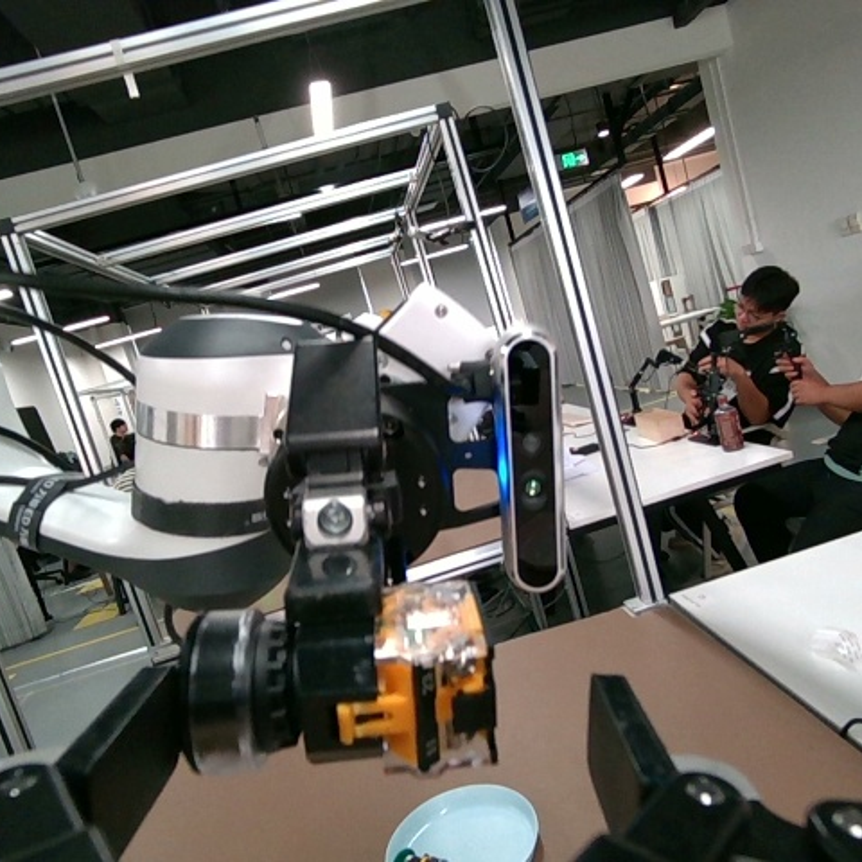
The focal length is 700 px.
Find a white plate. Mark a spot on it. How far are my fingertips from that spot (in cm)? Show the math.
Where the fingertips would meet: at (391, 687), depth ~ 16.4 cm
White plate: at (478, 821), depth ~ 84.9 cm
Forward = object depth - fingertip depth = 84.9 - 16.4 = 68.5 cm
Right of the fingertips ~ 6.1 cm
Down from the fingertips ~ 41.7 cm
Total distance = sqrt(forward**2 + right**2 + down**2) = sqrt(68.5**2 + 6.1**2 + 41.7**2) = 80.4 cm
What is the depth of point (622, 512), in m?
1.297
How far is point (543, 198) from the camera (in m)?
1.207
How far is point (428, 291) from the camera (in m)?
0.300
